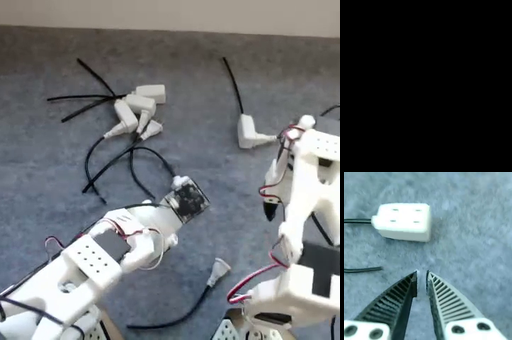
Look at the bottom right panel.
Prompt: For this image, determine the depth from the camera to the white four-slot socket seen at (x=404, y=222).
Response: approx. 144mm

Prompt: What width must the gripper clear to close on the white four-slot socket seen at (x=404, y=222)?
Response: approx. 35mm

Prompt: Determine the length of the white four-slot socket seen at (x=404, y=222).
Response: approx. 57mm

